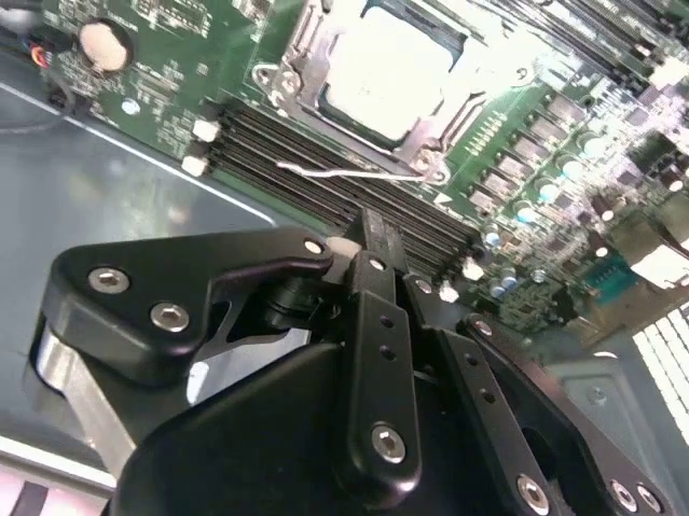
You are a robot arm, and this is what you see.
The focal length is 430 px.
From this vantage point, how far off is the spot at [548, 38]? Tell me briefly.
Answer: 0.166 metres or so.
From this vantage point, how far off is the spot at [672, 22]? Tell me briefly.
Answer: 0.155 metres or so.
From this vantage point, how far off is the spot at [609, 312]? Tell me briefly.
Answer: 0.227 metres or so.
From this vantage point, how far off is the spot at [224, 212]? Tell me briefly.
Answer: 0.224 metres or so.
From this vantage point, how far off is the spot at [445, 373]? Tell me briefly.
Answer: 0.094 metres or so.
From this vantage point, how far off is the spot at [651, 215]? Tell me briefly.
Answer: 0.206 metres or so.
